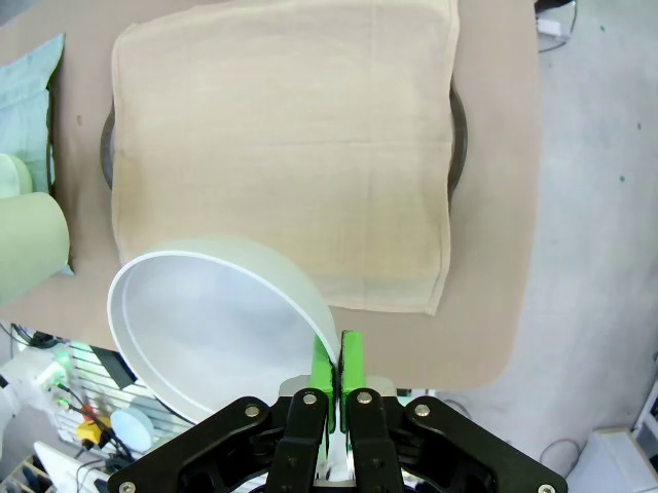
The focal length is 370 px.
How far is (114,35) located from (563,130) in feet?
4.44

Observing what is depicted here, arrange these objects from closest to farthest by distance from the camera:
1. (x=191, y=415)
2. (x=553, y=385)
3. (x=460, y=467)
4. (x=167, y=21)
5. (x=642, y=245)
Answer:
1. (x=460, y=467)
2. (x=191, y=415)
3. (x=167, y=21)
4. (x=642, y=245)
5. (x=553, y=385)

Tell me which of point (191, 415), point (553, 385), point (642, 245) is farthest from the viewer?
point (553, 385)

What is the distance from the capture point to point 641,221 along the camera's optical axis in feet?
3.73

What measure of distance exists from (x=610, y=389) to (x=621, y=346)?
0.797 feet

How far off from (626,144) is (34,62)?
1750mm

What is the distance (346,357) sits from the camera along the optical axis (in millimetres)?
128

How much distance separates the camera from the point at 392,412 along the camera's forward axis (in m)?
0.11

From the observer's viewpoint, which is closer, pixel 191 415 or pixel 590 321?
pixel 191 415

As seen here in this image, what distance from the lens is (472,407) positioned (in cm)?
146.7

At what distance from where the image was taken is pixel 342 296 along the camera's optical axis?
434 mm

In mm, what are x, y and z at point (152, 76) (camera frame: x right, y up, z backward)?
(-212, 212, -378)

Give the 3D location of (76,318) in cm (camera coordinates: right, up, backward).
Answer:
(-42.0, -10.7, -51.5)

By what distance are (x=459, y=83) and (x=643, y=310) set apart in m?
1.58

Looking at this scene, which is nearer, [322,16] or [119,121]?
[322,16]

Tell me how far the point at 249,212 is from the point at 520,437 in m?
1.73

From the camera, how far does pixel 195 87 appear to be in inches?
15.05

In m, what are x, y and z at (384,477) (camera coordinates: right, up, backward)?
(0.012, -0.051, -0.074)

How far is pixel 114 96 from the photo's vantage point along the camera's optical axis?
0.38m

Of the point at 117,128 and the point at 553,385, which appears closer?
the point at 117,128

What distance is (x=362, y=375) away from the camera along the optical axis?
0.12 metres

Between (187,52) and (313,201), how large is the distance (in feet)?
0.76

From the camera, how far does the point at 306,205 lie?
0.40 m
